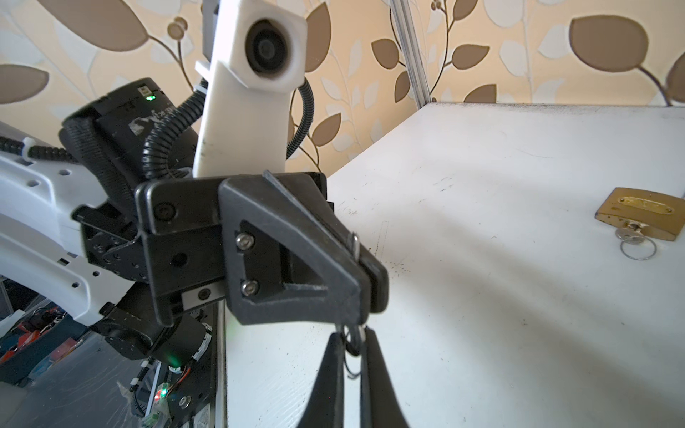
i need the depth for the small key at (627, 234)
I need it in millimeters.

about 244 millimeters

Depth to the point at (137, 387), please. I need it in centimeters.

about 38.1 centimeters

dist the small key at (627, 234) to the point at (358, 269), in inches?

about 12.8 inches

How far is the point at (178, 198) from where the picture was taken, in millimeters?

about 100 millimeters

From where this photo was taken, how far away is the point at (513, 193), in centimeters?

about 34.9 centimeters

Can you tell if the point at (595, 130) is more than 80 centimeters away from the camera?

no

